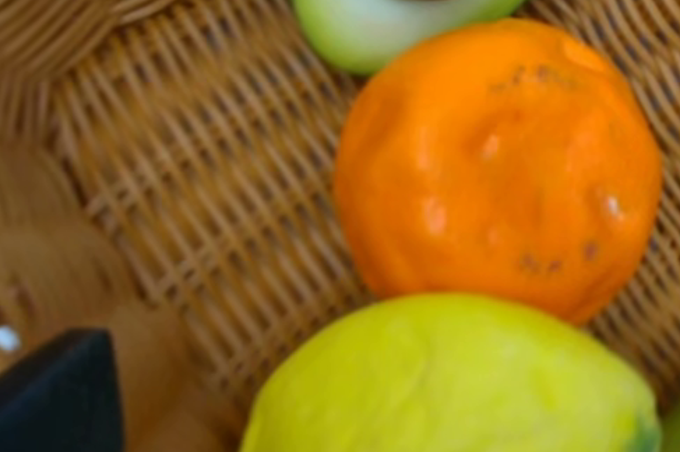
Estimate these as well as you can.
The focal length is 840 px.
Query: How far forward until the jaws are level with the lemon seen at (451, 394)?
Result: approximately 24 millimeters
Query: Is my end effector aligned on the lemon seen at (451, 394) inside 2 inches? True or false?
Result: true
